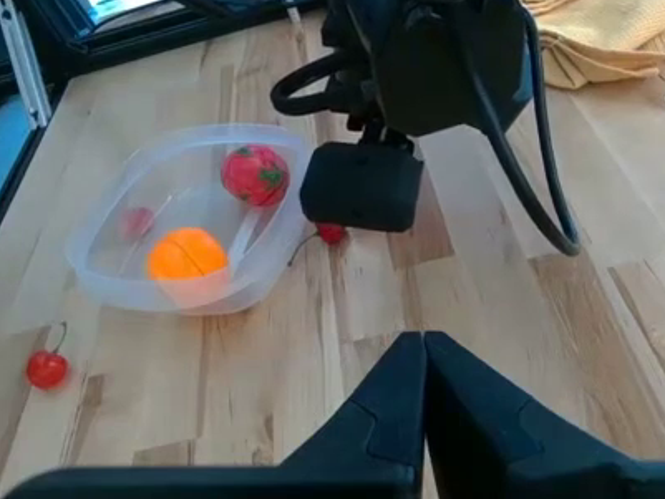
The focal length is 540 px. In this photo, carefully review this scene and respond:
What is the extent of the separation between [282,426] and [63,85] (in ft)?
1.937

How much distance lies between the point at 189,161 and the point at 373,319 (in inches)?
8.87

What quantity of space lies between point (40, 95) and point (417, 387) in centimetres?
69.8

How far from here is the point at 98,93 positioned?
67.4 centimetres

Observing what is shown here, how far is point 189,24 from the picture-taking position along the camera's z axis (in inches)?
27.94

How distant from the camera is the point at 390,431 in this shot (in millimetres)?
65

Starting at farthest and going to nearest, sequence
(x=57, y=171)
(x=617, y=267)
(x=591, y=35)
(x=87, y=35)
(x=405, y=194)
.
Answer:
(x=87, y=35) → (x=57, y=171) → (x=591, y=35) → (x=617, y=267) → (x=405, y=194)

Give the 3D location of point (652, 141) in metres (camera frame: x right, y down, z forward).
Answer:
(0.243, -0.082, 0.391)

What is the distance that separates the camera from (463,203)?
399 millimetres

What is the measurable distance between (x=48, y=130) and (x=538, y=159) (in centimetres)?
53.6

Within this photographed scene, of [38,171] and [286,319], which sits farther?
[38,171]

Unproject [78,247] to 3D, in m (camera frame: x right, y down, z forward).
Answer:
(-0.181, -0.001, 0.403)

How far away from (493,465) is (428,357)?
0.031m

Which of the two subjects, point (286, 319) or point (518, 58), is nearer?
point (518, 58)

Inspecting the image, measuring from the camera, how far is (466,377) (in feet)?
0.267

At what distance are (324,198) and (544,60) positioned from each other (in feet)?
1.039

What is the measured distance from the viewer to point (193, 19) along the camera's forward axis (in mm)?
713

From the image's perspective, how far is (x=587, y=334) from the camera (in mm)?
303

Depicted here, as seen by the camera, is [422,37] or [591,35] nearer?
[422,37]

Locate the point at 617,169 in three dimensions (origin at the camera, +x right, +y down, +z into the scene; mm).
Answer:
(210, -59, 382)

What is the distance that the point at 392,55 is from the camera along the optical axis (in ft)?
0.683

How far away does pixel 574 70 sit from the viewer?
1.500ft

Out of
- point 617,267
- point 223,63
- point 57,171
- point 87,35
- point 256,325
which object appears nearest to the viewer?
point 617,267
